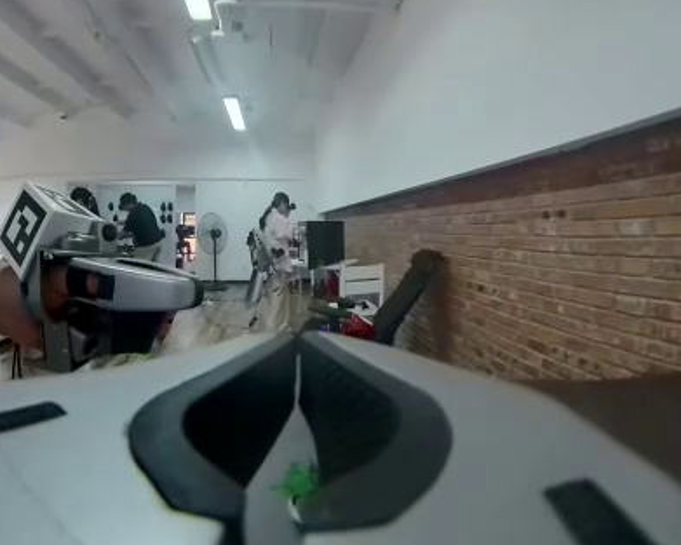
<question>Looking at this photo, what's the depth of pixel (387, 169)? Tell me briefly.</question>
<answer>Roughly 2.00m.</answer>
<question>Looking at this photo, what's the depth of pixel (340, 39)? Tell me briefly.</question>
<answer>Roughly 2.07m.</answer>
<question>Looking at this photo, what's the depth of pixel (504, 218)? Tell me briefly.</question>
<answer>Roughly 1.15m.</answer>
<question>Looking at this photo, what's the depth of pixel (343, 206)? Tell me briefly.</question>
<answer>Roughly 3.34m.</answer>
